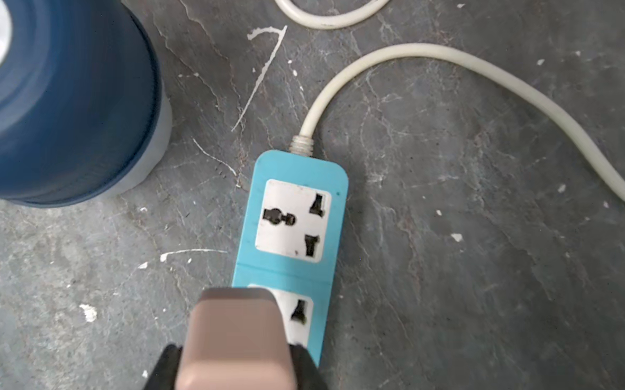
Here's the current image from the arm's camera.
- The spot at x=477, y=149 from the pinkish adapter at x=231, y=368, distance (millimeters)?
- Approximately 206 mm
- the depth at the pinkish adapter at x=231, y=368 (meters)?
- Approximately 0.071 m
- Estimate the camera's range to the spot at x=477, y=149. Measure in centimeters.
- Approximately 23.5 cm
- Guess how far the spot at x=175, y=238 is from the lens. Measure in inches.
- Approximately 7.8 in
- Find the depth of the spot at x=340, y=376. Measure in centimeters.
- Approximately 21.6 cm
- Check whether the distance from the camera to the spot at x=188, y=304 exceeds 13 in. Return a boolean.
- False
